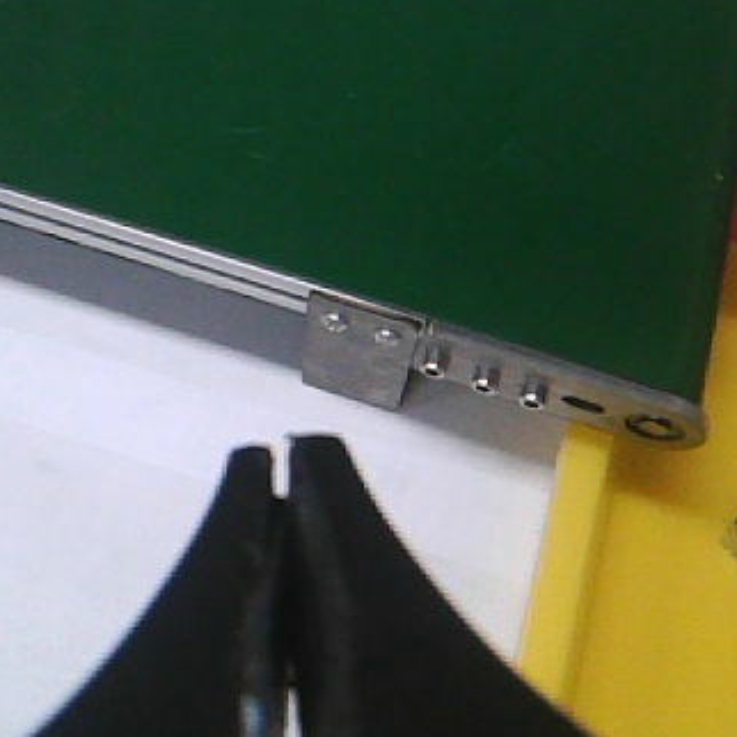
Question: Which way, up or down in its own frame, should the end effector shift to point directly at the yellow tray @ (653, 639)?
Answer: Shift down.

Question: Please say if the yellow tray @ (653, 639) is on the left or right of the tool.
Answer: Right, I think.

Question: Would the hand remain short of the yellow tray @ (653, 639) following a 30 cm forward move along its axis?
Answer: No.

